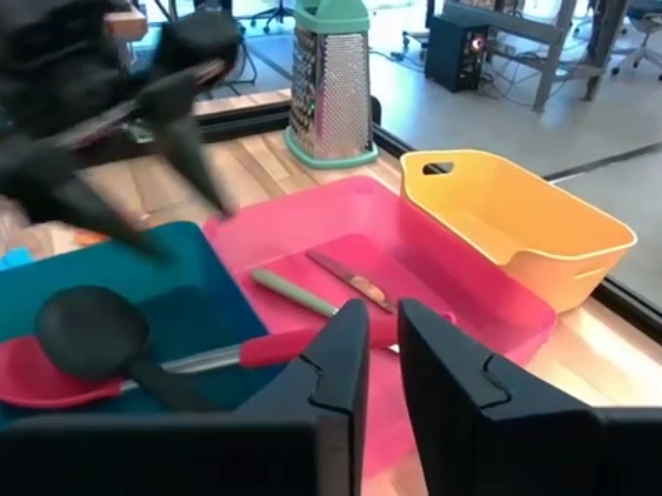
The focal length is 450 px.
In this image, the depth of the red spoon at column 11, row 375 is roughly 32 centimetres.
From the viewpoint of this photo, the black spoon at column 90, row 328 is 33 centimetres away.
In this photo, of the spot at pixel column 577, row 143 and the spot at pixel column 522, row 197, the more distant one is the spot at pixel column 577, row 143.
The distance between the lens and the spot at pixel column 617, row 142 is 272 centimetres.
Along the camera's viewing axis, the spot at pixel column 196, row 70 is 24 centimetres out.
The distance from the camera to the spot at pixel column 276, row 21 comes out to 395 centimetres.
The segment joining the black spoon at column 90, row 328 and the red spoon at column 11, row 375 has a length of 6 centimetres.
